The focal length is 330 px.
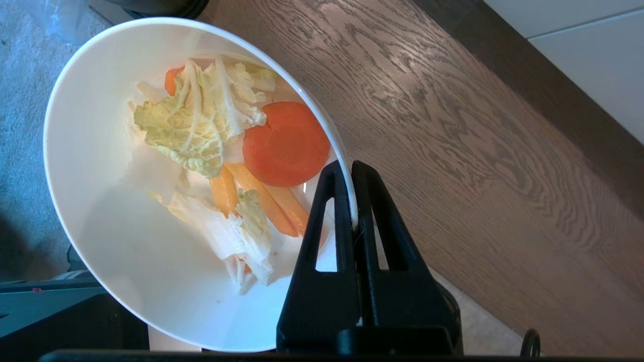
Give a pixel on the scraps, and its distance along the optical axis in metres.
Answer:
(226, 151), 0.131 metres

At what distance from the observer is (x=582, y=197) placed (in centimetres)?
76.2

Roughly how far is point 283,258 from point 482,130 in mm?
708

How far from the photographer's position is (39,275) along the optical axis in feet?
2.966

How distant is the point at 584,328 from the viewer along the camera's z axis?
33.91 inches

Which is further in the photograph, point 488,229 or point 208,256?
point 488,229

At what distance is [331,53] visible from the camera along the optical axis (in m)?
0.706

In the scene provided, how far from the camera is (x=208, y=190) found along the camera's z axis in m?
0.153

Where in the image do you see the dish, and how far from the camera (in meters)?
[95, 200], 0.139 meters

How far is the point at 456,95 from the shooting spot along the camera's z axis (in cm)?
71.5

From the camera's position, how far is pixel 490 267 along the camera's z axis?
0.828 m

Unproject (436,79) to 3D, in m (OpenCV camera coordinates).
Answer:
(0.248, -0.228, 0.708)

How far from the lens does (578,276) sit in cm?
82.1

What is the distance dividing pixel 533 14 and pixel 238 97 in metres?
0.546

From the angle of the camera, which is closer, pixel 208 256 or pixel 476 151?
pixel 208 256

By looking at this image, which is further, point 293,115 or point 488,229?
point 488,229

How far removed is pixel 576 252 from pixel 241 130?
96.9 centimetres

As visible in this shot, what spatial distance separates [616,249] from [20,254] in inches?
62.14

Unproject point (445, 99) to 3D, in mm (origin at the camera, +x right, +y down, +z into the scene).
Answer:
(271, -187, 719)
